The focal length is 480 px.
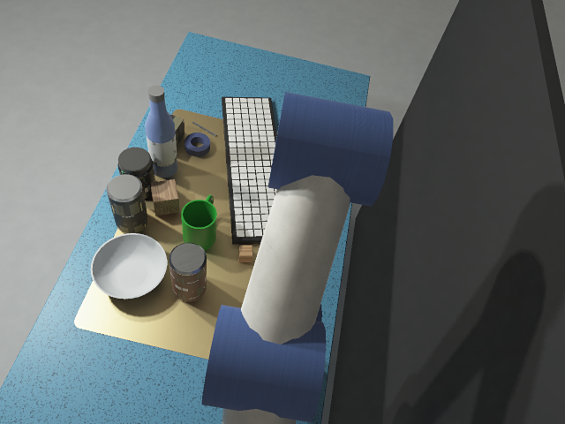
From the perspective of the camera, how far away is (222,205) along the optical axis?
1.063 m

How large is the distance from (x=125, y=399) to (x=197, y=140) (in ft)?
1.964

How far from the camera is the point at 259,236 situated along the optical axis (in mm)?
1013

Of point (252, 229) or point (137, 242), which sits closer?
point (137, 242)

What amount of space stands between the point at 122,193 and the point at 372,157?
57.4 cm

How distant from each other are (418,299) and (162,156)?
602mm

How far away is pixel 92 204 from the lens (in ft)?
6.044

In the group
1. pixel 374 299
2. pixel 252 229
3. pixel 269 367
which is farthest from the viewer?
pixel 374 299

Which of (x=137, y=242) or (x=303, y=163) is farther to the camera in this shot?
(x=137, y=242)

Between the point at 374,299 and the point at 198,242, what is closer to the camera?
the point at 198,242

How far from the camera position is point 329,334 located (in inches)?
36.63

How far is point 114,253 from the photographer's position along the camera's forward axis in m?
0.944

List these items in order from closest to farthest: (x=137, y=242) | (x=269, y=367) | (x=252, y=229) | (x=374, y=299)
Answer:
1. (x=269, y=367)
2. (x=137, y=242)
3. (x=252, y=229)
4. (x=374, y=299)

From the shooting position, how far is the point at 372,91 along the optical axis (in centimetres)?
243.4

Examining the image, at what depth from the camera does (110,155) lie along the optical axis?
1.986 metres

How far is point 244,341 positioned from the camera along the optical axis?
48.7 centimetres

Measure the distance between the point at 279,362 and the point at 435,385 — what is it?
383 millimetres

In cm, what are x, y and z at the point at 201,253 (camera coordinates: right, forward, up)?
(-14.4, 85.3, -7.3)

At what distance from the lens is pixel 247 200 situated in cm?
105.9

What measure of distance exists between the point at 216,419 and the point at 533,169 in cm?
63.0

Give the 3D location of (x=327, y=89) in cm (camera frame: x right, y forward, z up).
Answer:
(12.4, 132.7, 33.9)

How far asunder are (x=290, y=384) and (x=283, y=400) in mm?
19

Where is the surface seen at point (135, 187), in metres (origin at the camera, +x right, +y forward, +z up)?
(-0.280, 0.912, 0.046)
